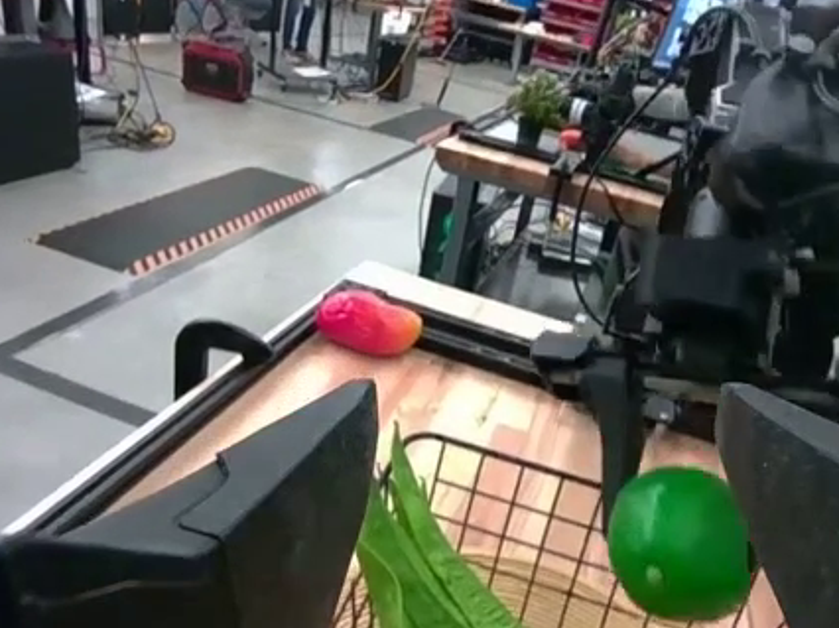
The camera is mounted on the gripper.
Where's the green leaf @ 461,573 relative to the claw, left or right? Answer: left
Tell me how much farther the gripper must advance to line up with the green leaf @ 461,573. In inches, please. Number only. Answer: 8.9
